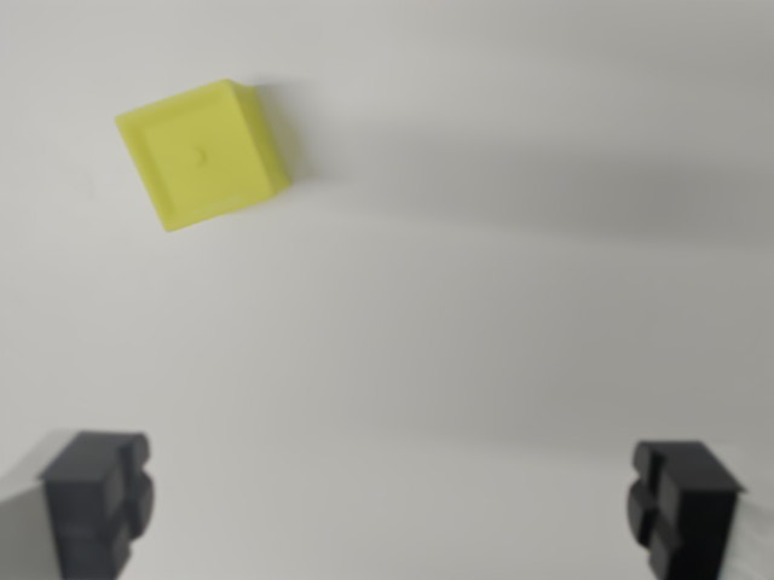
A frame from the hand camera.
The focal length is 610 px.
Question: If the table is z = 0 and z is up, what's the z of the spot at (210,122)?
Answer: About 0.050 metres

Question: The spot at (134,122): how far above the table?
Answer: About 0.052 metres

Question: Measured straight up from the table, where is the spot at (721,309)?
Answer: About 0.000 metres

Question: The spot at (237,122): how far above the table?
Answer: About 0.051 metres

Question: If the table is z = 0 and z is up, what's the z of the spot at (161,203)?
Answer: About 0.051 metres

